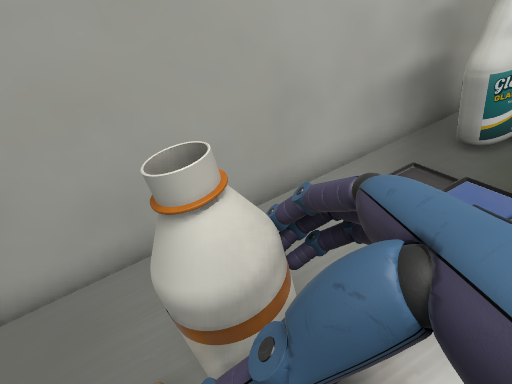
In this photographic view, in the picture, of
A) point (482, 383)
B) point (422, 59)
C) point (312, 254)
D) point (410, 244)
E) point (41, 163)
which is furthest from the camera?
point (422, 59)

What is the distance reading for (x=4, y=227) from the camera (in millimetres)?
316

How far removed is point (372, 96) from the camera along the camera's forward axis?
444 mm

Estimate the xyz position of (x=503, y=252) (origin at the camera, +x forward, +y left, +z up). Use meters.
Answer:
(0.065, -0.054, -0.013)

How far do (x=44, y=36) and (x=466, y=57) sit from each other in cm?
59.0

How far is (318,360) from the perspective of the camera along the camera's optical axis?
8.7cm

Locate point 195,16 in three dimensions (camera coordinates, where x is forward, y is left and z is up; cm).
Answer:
(30.9, 6.3, 18.3)

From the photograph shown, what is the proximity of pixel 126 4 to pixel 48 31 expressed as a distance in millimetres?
74

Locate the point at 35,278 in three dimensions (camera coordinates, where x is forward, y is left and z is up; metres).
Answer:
(0.351, 0.261, -0.103)

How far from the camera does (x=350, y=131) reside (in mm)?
454

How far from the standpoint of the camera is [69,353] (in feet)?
0.944

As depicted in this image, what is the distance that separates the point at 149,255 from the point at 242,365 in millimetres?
323

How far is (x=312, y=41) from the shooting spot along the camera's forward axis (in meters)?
0.371

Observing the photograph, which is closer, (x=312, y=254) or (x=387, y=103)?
(x=312, y=254)

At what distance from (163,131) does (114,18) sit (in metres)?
0.116

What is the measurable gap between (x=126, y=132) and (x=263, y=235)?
250 mm

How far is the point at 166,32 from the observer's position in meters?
0.304

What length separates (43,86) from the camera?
0.922 ft

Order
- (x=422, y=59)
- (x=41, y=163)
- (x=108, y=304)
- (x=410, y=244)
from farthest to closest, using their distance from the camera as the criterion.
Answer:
(x=422, y=59), (x=108, y=304), (x=41, y=163), (x=410, y=244)

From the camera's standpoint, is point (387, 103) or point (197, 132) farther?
point (387, 103)

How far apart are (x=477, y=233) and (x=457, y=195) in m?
0.299

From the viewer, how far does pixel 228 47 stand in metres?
0.334
